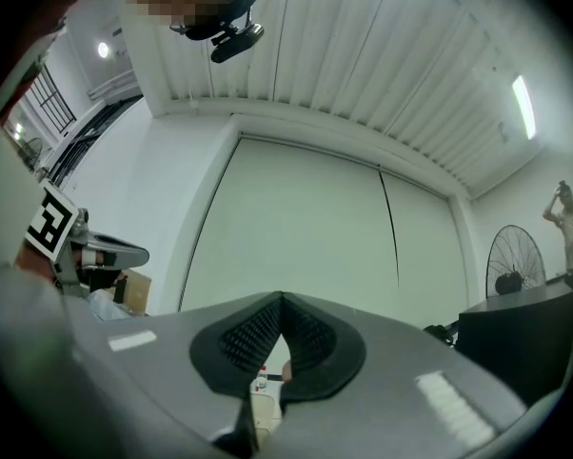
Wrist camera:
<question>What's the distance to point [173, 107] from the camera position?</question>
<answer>The z-distance from the camera to point [173, 107] is 1.05 m.</answer>
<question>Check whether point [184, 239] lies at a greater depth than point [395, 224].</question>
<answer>no</answer>
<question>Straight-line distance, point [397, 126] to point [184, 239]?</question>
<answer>distance from point [397, 126] to point [184, 239] is roughly 2.37 m</answer>
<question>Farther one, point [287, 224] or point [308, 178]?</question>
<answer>Ranking point [287, 224] and point [308, 178] by depth, the farther comes out as point [308, 178].</answer>
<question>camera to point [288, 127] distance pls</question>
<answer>The range from the camera to point [288, 127] is 1.26 m.</answer>
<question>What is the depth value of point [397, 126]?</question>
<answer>Point [397, 126] sits 1.20 m from the camera.</answer>
